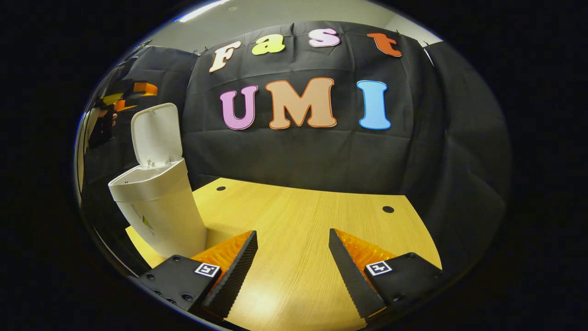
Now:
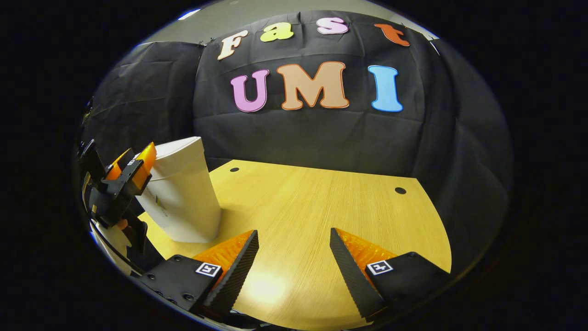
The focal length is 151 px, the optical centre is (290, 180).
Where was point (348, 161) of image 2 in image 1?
[335, 180]
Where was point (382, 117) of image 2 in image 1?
[370, 136]
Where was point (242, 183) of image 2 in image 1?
[228, 202]
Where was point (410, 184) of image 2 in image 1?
[399, 202]
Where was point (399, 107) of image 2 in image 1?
[388, 124]
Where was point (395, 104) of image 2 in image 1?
[383, 121]
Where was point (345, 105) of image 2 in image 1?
[333, 124]
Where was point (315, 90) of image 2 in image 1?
[303, 109]
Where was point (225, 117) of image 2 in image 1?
[213, 134]
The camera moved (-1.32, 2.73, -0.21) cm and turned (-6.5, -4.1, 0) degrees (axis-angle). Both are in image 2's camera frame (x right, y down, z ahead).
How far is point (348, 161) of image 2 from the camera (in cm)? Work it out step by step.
Same point in image 1: (335, 180)
Lens distortion: small
Corrected for the turn = (335, 180) rotated by (6.5, 4.1, 0) degrees = (347, 163)
Parallax in y = 163 - 161 = 2 px, too small to triangulate
Depth by eye ≈ 71.2 cm
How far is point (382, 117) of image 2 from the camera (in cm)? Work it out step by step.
Same point in image 1: (370, 136)
Lens distortion: too large to triangulate
Depth by eye ≈ 55.0 cm
